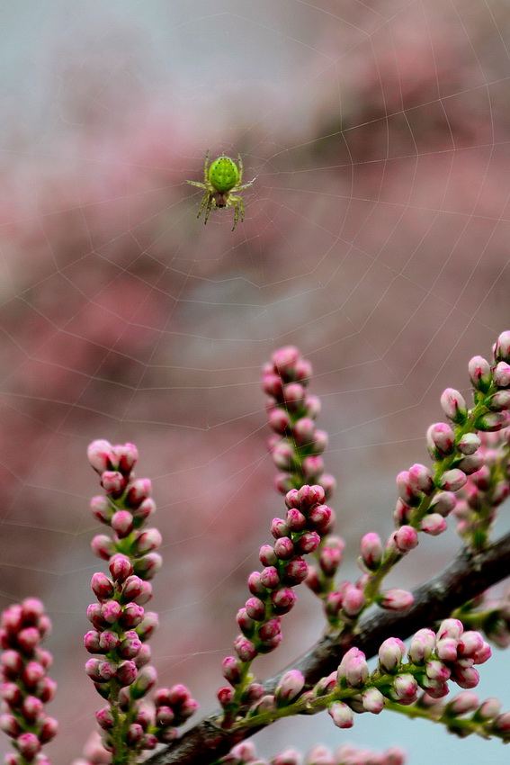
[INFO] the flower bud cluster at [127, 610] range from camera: 0.127 m
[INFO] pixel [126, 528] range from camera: 0.132 m
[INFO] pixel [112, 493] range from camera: 0.132 m
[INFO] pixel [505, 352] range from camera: 0.128 m
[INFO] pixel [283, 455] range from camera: 0.140 m
